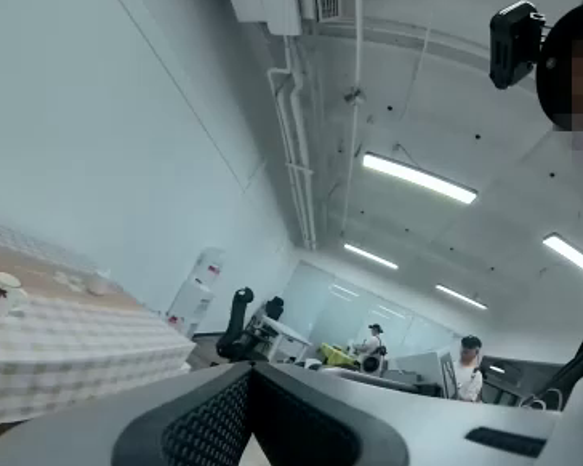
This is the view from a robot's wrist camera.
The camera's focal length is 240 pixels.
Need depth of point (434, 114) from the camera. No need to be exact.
About 243 centimeters.
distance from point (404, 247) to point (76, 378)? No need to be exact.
About 603 centimeters.
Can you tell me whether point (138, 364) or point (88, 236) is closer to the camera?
Point (138, 364).
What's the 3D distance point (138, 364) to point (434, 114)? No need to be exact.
About 328 centimeters.
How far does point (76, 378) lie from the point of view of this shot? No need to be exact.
About 41 centimeters.
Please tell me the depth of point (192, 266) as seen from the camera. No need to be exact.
About 252 centimeters.
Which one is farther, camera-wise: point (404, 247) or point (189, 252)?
Point (404, 247).
